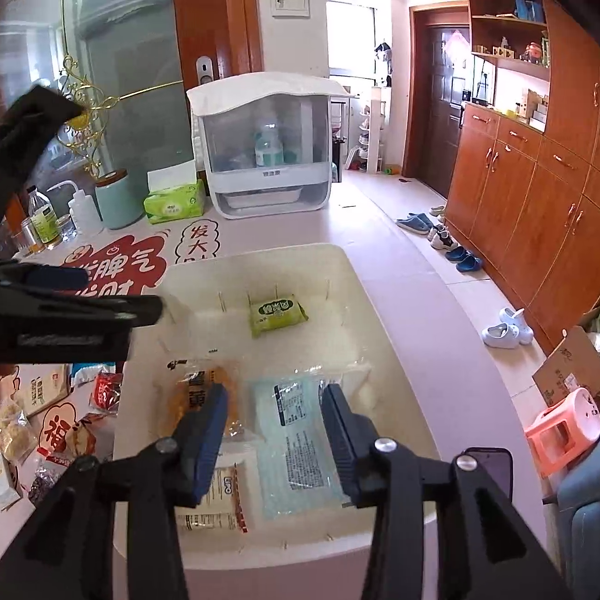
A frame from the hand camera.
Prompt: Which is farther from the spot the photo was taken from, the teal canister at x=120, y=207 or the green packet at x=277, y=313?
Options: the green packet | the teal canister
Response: the teal canister

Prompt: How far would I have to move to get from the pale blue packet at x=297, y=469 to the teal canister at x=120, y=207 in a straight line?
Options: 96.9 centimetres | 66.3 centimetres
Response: 66.3 centimetres

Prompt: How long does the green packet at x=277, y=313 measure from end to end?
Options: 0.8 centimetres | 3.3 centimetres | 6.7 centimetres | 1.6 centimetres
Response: 6.7 centimetres

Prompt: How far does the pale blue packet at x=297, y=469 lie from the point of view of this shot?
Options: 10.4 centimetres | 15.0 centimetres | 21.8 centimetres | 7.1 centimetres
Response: 21.8 centimetres

